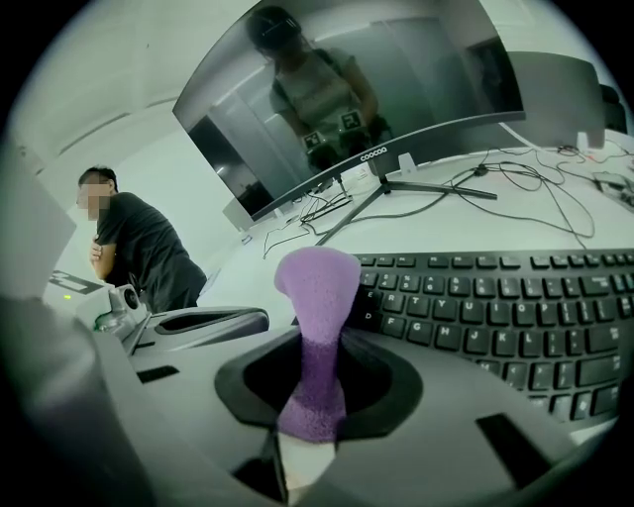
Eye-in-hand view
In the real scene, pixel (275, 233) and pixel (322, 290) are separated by 52 centimetres, point to point.
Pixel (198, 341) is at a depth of 7 centimetres.
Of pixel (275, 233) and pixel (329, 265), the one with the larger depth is pixel (275, 233).
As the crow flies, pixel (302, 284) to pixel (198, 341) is 8 centimetres.
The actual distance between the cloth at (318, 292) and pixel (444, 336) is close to 9 centimetres.
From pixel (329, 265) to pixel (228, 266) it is 65 centimetres.
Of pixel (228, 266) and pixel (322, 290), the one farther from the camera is pixel (228, 266).
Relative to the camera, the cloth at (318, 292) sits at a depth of 10 centimetres.
